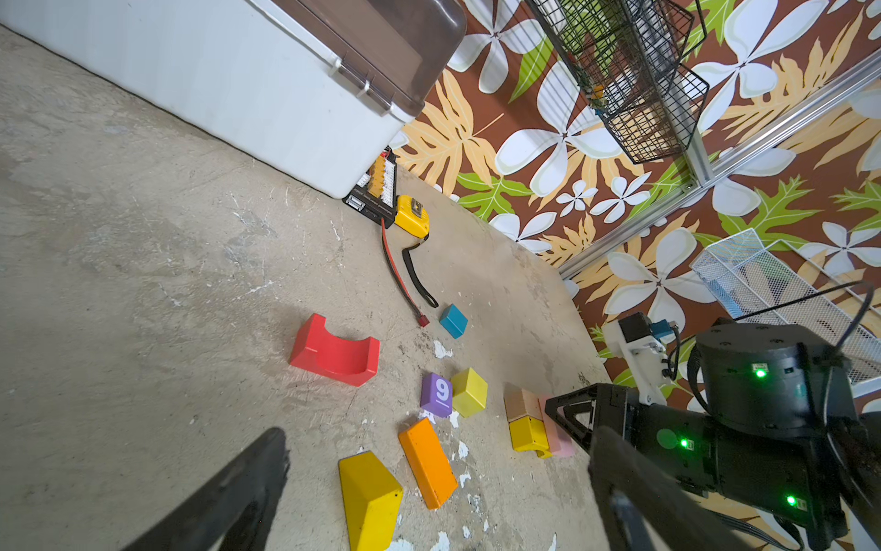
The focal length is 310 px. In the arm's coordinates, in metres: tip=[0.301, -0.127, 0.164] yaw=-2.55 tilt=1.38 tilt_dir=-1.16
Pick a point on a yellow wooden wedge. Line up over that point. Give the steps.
Yellow wooden wedge: pixel (370, 496)
Where the gripper would land: (248, 540)
Gap right in the image: about 0.057 m
Gap up in the image: about 0.023 m
Image right, in the arm's axes = (cos(yaw), sin(yaw)) = (cos(-2.55), sin(-2.55)) = (-0.830, -0.558)
Image up, in the arm's axes = (-sin(yaw), cos(yaw)) = (0.558, -0.830)
Move = gap right * image right + gap up * image up = 0.057 * (-0.830, -0.558) + 0.023 * (0.558, -0.830) = (-0.034, -0.051) m
New position = tip + move = (0.301, -0.127) + (-0.034, -0.051) = (0.267, -0.178) m
Distance to move = sqrt((-0.034)^2 + (-0.051)^2) = 0.061 m
Lined up before the move (within 0.02 m)? 0.061 >= 0.02, so no
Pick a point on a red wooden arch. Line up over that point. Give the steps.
Red wooden arch: pixel (334, 355)
Where the gripper would land: (248, 540)
Gap right in the image: about 0.013 m
Gap up in the image: about 0.108 m
Image right, in the arm's axes = (cos(yaw), sin(yaw)) = (cos(-2.55), sin(-2.55)) = (-0.830, -0.558)
Image up, in the arm's axes = (-sin(yaw), cos(yaw)) = (0.558, -0.830)
Move = gap right * image right + gap up * image up = 0.013 * (-0.830, -0.558) + 0.108 * (0.558, -0.830) = (0.049, -0.097) m
New position = tip + move = (0.301, -0.127) + (0.049, -0.097) = (0.350, -0.224) m
Distance to move = sqrt(0.049^2 + (-0.097)^2) = 0.109 m
Lined up before the move (within 0.02 m)? 0.109 >= 0.02, so no
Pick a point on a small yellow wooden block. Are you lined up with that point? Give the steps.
Small yellow wooden block: pixel (526, 434)
Where the gripper would land: (248, 540)
Gap right in the image: about 0.250 m
Gap up in the image: about 0.110 m
Image right, in the arm's axes = (cos(yaw), sin(yaw)) = (cos(-2.55), sin(-2.55)) = (-0.830, -0.558)
Image up, in the arm's axes = (-sin(yaw), cos(yaw)) = (0.558, -0.830)
Move = gap right * image right + gap up * image up = 0.250 * (-0.830, -0.558) + 0.110 * (0.558, -0.830) = (-0.146, -0.231) m
New position = tip + move = (0.301, -0.127) + (-0.146, -0.231) = (0.155, -0.358) m
Distance to move = sqrt((-0.146)^2 + (-0.231)^2) = 0.273 m
Lined up (within 0.02 m)? 0.273 >= 0.02, so no
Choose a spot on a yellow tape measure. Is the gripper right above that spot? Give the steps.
Yellow tape measure: pixel (412, 217)
Where the gripper would land: (248, 540)
Gap right in the image: about 0.064 m
Gap up in the image: about 0.330 m
Image right, in the arm's axes = (cos(yaw), sin(yaw)) = (cos(-2.55), sin(-2.55)) = (-0.830, -0.558)
Image up, in the arm's axes = (-sin(yaw), cos(yaw)) = (0.558, -0.830)
Move = gap right * image right + gap up * image up = 0.064 * (-0.830, -0.558) + 0.330 * (0.558, -0.830) = (0.131, -0.310) m
New position = tip + move = (0.301, -0.127) + (0.131, -0.310) = (0.432, -0.437) m
Distance to move = sqrt(0.131^2 + (-0.310)^2) = 0.337 m
Lined up (within 0.02 m)? 0.337 >= 0.02, so no
